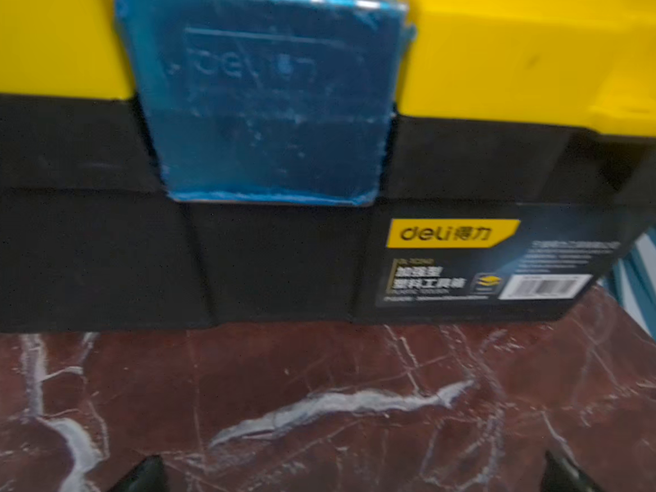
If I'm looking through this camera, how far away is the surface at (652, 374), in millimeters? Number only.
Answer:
201
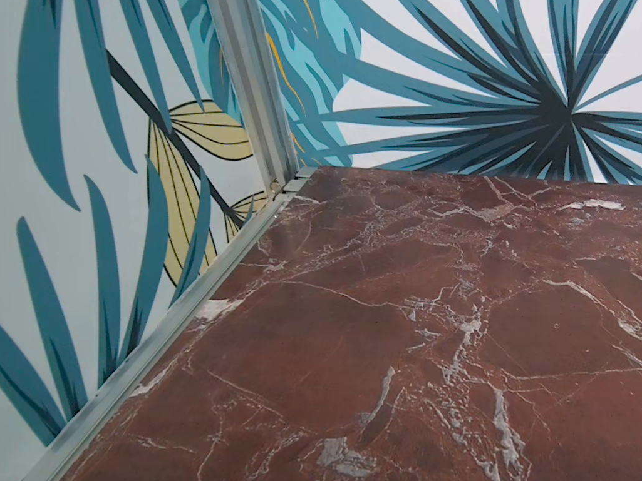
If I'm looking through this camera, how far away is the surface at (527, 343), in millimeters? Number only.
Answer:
239
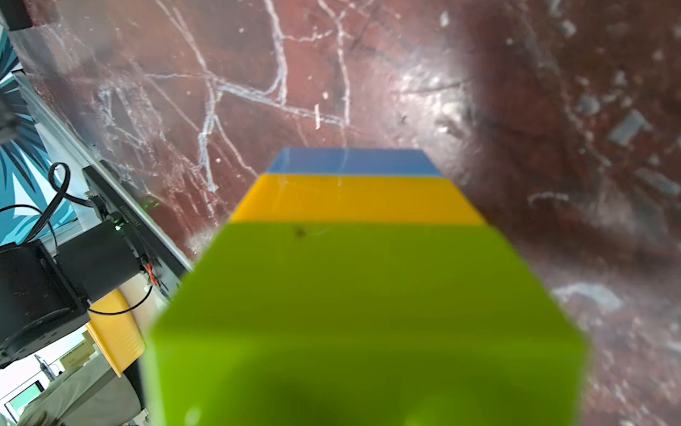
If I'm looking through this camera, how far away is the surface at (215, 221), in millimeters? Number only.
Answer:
249
